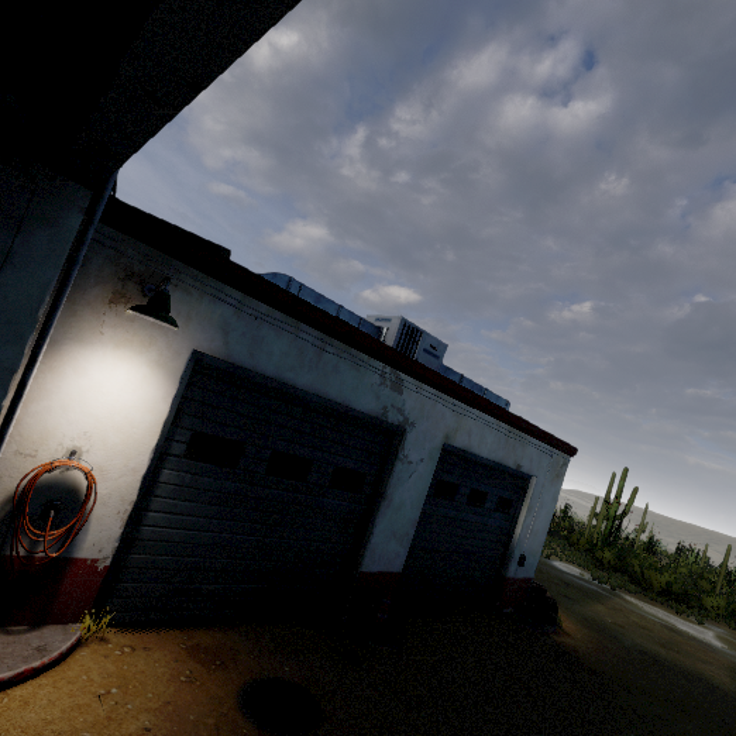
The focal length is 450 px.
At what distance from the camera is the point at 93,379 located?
4.49 metres

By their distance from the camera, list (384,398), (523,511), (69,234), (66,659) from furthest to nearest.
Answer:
(523,511) > (384,398) > (66,659) > (69,234)

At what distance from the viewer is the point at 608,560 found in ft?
92.1

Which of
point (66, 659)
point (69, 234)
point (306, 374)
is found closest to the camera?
point (69, 234)

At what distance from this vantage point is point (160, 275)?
15.6 ft

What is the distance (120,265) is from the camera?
454 centimetres

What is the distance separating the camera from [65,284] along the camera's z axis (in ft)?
12.4

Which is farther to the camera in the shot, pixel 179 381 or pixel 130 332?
pixel 179 381

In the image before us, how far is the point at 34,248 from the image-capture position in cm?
340

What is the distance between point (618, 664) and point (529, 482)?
444cm

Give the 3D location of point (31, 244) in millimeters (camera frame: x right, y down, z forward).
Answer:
(-2382, -862, 3388)

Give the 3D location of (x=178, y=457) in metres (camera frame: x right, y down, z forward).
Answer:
(-2.17, 1.05, 5.23)

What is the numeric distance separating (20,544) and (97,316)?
224 cm

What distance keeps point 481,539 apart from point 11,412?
331 inches

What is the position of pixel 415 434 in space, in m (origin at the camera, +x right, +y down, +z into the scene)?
(0.80, 1.14, 7.42)

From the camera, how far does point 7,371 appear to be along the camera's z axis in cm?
337

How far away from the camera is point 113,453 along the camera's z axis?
4.66 m

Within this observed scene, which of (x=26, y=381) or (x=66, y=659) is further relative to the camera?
(x=66, y=659)

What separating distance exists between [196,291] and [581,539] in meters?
37.5

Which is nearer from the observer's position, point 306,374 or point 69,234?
point 69,234

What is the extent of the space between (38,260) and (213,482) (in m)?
3.07

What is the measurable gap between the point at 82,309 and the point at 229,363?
1.54m

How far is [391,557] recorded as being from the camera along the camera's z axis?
24.3ft
